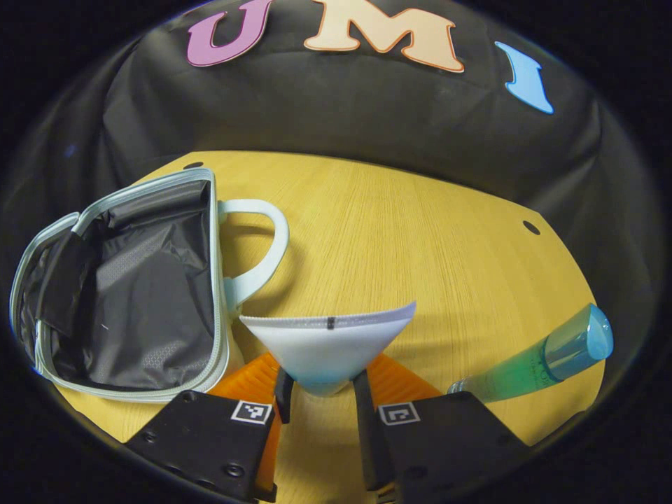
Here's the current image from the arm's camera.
Which has the larger distance to the camera, the spot at pixel (357, 283) or the spot at pixel (166, 138)?
Answer:
The spot at pixel (166, 138).
How far does the spot at pixel (234, 399) lie from the point of view of this shot in centimetres? Roughly is fine.
Answer:
6 centimeters.
How far off is the spot at pixel (297, 94) from whoever took this picture in centimetres? Roughly is fine.
Answer:
38 centimeters.
Between the spot at pixel (365, 387) and the spot at pixel (259, 267), what's the distance in centimetres? Roughly is fine.
Answer:
13 centimeters.
Which is the far one, the spot at pixel (304, 306) or the spot at pixel (365, 387)?
Answer:
The spot at pixel (304, 306).
So how far away from us is the spot at pixel (259, 267) in this picture in centimetres? Roughly is fine.
Answer:
18 centimeters.
I need the actual distance from the spot at pixel (357, 283) to the spot at pixel (297, 94), not the on-screen one. (Unit: centimetres) Roughly is fine.
Answer:
48 centimeters.
